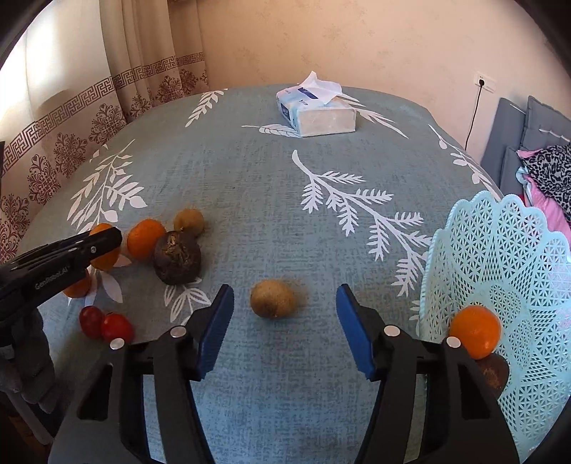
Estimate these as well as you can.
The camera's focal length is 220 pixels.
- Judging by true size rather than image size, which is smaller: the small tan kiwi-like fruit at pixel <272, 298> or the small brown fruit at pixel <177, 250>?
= small tan kiwi-like fruit
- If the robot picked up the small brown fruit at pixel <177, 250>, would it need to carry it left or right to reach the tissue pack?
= right
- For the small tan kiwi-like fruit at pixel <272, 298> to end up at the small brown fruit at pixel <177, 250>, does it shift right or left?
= left
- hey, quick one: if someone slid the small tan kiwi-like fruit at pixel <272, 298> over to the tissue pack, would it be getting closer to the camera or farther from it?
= farther
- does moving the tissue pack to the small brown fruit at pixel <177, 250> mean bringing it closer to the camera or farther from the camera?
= closer
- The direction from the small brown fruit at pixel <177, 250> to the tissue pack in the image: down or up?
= up
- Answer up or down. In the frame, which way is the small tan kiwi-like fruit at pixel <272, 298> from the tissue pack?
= down
